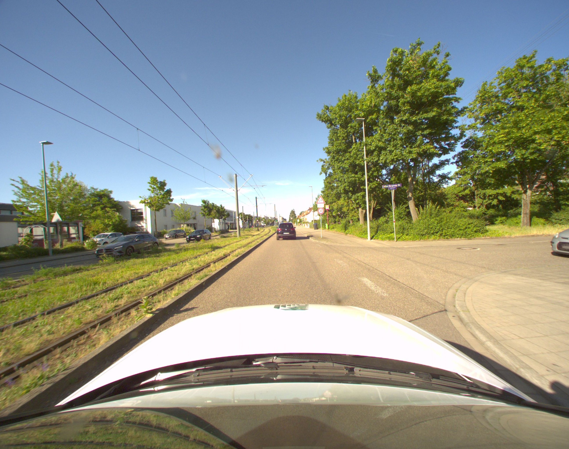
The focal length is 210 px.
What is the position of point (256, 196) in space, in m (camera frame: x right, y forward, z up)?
(-6.66, 44.25, 5.37)

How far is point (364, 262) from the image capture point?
26.5 ft

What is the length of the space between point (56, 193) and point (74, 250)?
497 cm

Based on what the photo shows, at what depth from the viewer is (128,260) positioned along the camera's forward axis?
11041mm

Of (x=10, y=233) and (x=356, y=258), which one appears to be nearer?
(x=356, y=258)

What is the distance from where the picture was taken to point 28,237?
2315 centimetres

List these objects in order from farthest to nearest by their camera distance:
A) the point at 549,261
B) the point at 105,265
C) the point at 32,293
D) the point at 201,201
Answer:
the point at 201,201
the point at 105,265
the point at 549,261
the point at 32,293

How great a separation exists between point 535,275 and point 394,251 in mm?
5268

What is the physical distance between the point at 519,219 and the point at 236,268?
2146 cm

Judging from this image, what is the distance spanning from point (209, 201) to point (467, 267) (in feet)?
122

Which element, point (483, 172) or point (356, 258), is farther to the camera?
point (483, 172)

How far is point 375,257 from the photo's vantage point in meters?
8.91

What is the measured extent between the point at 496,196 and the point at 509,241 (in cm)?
3635

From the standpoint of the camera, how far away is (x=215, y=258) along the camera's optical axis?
9503mm

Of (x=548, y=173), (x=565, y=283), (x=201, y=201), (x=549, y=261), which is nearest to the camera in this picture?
(x=565, y=283)

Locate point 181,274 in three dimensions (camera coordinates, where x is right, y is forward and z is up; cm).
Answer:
(-333, 661, -157)

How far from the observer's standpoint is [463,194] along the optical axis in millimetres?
41595

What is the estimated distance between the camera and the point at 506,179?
600 inches

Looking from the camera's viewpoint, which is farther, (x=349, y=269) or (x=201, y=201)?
(x=201, y=201)

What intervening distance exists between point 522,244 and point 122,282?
56.6 feet

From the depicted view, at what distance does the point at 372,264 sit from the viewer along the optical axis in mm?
7668

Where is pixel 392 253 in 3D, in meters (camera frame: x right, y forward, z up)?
(4.76, 9.77, -1.37)

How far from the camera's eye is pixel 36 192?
1758cm
